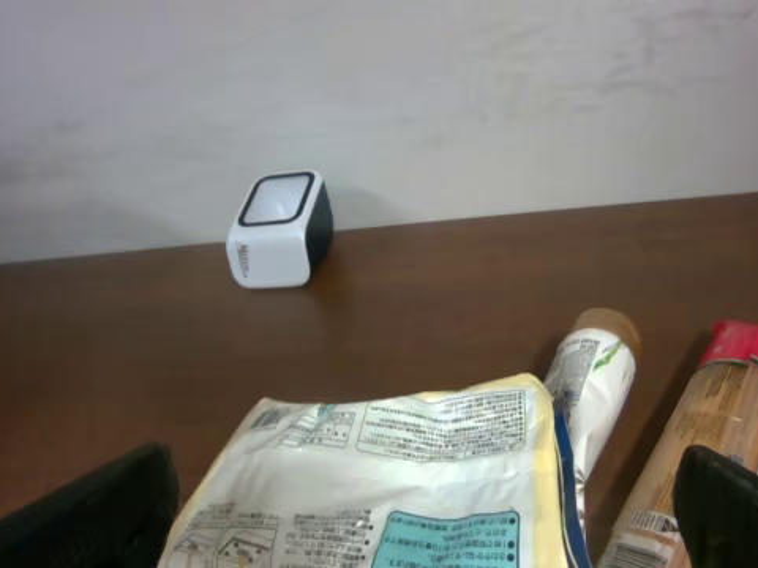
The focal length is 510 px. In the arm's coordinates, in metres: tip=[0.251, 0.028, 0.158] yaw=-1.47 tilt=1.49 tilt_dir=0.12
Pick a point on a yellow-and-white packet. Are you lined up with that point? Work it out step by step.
Yellow-and-white packet: at (397, 472)
Spot straight below the gripper: below the picture
Error right in the picture ≈ -0.033 m
Error up in the picture ≈ 0.104 m
Picture right, in the arm's axes = (cos(yaw), sin(yaw)) = (cos(-1.47), sin(-1.47)) = (0.101, -0.995)
Picture up, in the arm's axes = (-sin(yaw), cos(yaw)) = (0.995, 0.101)
Move = error right * picture right + error up * picture up = -0.033 * (0.101, -0.995) + 0.104 * (0.995, 0.101) = (0.100, 0.043) m
New position = tip + move = (0.251, 0.028) + (0.100, 0.043) = (0.351, 0.071) m
Distance to move = sqrt(0.100^2 + 0.043^2) = 0.109 m
Lined up (within 0.02 m)? 0.109 >= 0.02, so no
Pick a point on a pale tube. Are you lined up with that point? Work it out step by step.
Pale tube: at (596, 371)
Spot straight below the gripper: below the picture
Error right in the picture ≈ 0.078 m
Error up in the picture ≈ 0.162 m
Picture right, in the arm's axes = (cos(yaw), sin(yaw)) = (cos(-1.47), sin(-1.47)) = (0.101, -0.995)
Picture up, in the arm's axes = (-sin(yaw), cos(yaw)) = (0.995, 0.101)
Move = error right * picture right + error up * picture up = 0.078 * (0.101, -0.995) + 0.162 * (0.995, 0.101) = (0.169, -0.061) m
New position = tip + move = (0.251, 0.028) + (0.169, -0.061) = (0.420, -0.033) m
Distance to move = sqrt(0.169^2 + (-0.061)^2) = 0.180 m
Lined up (within 0.02 m)? 0.180 >= 0.02, so no
